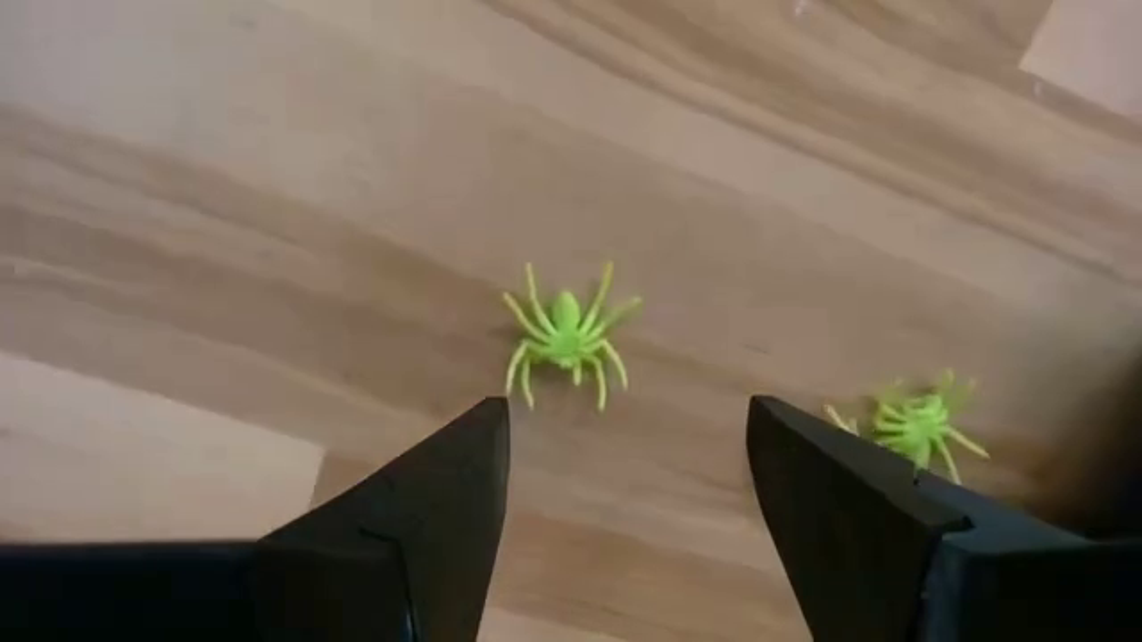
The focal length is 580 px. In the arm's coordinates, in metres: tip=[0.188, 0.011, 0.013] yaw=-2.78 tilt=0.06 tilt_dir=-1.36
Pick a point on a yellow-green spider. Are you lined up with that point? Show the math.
Yellow-green spider: pixel (568, 330)
Spot straight below the gripper: (626, 365)
Offset right in the image ≈ -0.014 m
Offset up in the image ≈ 0.009 m
Image right, in the arm's axes = (cos(yaw), sin(yaw)) = (cos(-2.78), sin(-2.78)) = (-0.935, -0.354)
Image up, in the arm's axes = (-sin(yaw), cos(yaw)) = (0.354, -0.935)
Move = offset right · image right + offset up · image up = -0.014 · (-0.935, -0.354) + 0.009 · (0.354, -0.935) = (0.016, -0.003) m
Goal = tip + move = (0.188, 0.011) + (0.016, -0.003) = (0.204, 0.008) m
Distance to move = √(0.016² + (-0.003)²) = 0.016 m
Lined up (within 0.02 m)? 0.016 < 0.02, so yes
